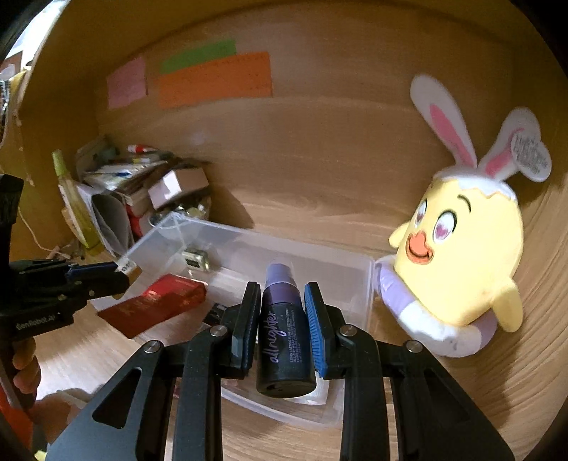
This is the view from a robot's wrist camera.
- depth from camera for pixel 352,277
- 22.1 centimetres
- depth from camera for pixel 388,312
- 22.9 centimetres
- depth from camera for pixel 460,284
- 12.6 centimetres
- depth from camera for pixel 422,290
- 15.3 centimetres
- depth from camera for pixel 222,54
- 21.1 centimetres
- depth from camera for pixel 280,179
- 30.4 centimetres
